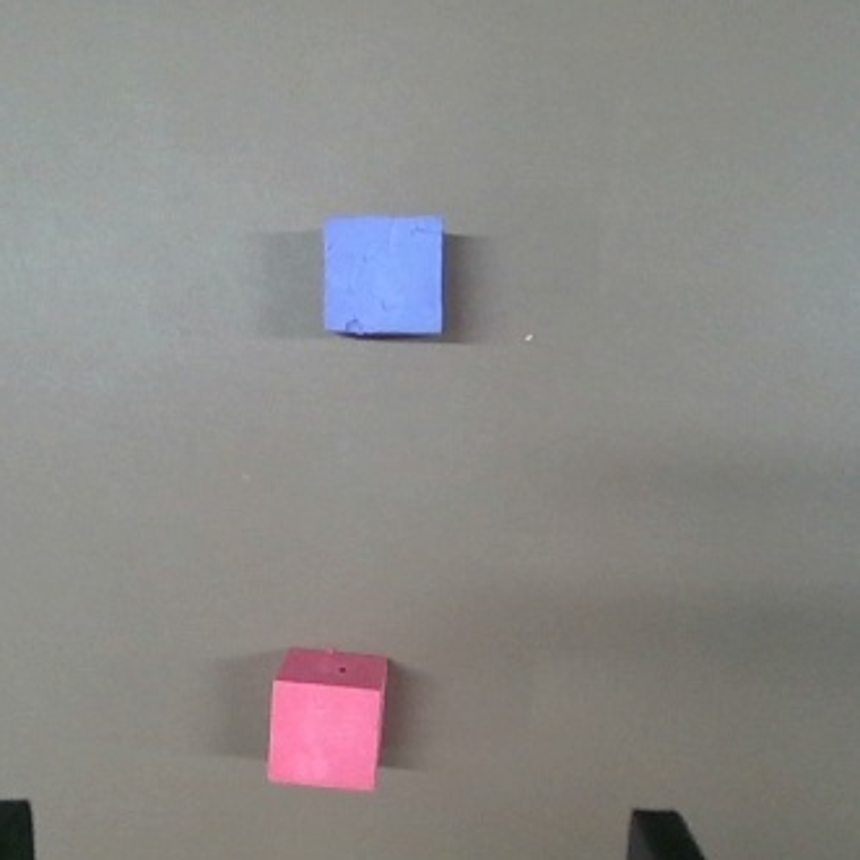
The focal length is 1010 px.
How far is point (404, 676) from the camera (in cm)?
60.9
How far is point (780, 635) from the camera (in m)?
0.595
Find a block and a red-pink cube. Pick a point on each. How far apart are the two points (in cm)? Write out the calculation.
Block: at (383, 261), depth ≈ 52.1 cm
Red-pink cube: at (326, 695), depth ≈ 55.2 cm
Gap in the image plane ≈ 23.3 cm
Depth gap = 55.2 - 52.1 = 3.1 cm
Total distance = √(gap in the image plane² + depth gap²) = √(23.3² + 3.1²) = 23.5 cm
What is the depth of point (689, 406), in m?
0.578
